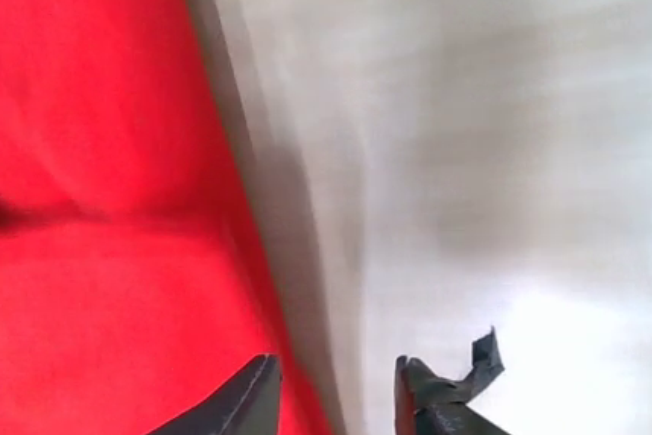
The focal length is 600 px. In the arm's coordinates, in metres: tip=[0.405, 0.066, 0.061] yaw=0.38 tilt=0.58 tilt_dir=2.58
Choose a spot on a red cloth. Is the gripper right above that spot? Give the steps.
Red cloth: pixel (64, 285)
Where the gripper would land: (391, 296)
Offset right in the picture ≈ -0.108 m
Offset up in the picture ≈ -0.003 m
Picture right, in the arm's axes = (cos(yaw), sin(yaw)) = (cos(0.38), sin(0.38)) = (0.929, 0.371)
Picture up, in the arm's axes = (-sin(yaw), cos(yaw)) = (-0.371, 0.929)
Move = offset right × picture right + offset up × picture up = -0.108 × (0.929, 0.371) + (-0.003) × (-0.371, 0.929) = (-0.099, -0.043) m
Target = tip + move = (0.405, 0.066) + (-0.099, -0.043) = (0.306, 0.023) m
Distance to move = √((-0.099)² + (-0.043)²) = 0.108 m
Lined up (within 0.02 m)? 0.108 ≥ 0.02, so no
